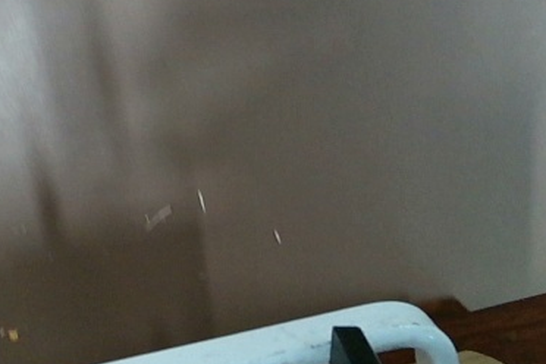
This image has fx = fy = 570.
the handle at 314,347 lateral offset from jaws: Right 4.4 cm.
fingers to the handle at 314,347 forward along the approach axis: 0.5 cm.
